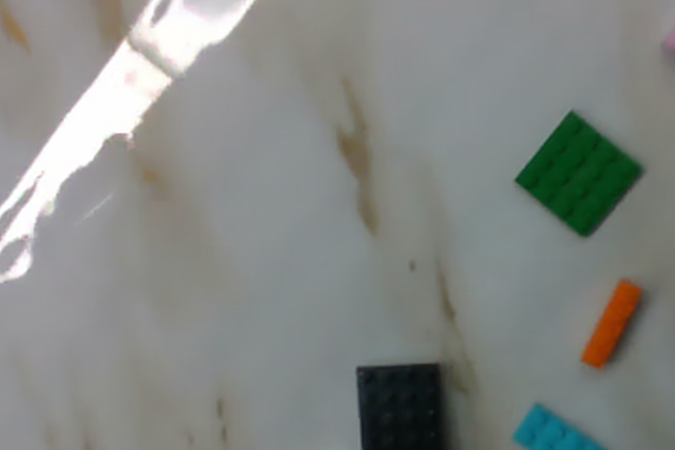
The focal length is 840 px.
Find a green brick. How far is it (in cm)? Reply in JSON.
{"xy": [580, 173], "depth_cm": 29.3}
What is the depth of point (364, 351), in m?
0.318
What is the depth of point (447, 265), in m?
0.308
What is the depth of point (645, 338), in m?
0.300
